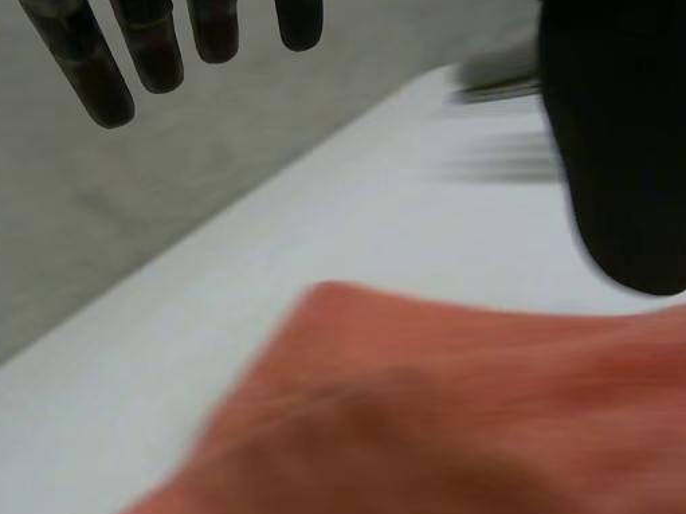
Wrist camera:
Along the viewing direction, how far away is the point at 20,361? Reply in plain English.
From where the picture was taken, the point at 20,361 is about 58.1 cm away.

I'd like the distance from the camera to the point at 470,223. Reply in plain English.
The point at 470,223 sits 41.0 cm from the camera.

Is the point at 317,181 farther from the camera than the point at 471,42, or is it the other way around? Reply in plain English.
Between the point at 317,181 and the point at 471,42, the greater distance from the camera belongs to the point at 471,42.

By what amount is the point at 144,294 deeper than the point at 606,431? Reply in plain English.
Seen from the camera, the point at 144,294 lies further off than the point at 606,431 by about 37.6 cm.

Find the distance between the point at 459,192 and the camera. Reply in plain English.
The image puts the point at 459,192 at a depth of 46.2 cm.

If you stretched a string from the point at 317,181 straight to the point at 606,431, how long would it be? Reply in plain English.
The point at 317,181 and the point at 606,431 sit about 50.0 cm from each other.

Give me the direct distance from the point at 470,223 to the point at 144,294. Reply in plain English.
The distance separating the point at 470,223 and the point at 144,294 is roughly 37.5 cm.

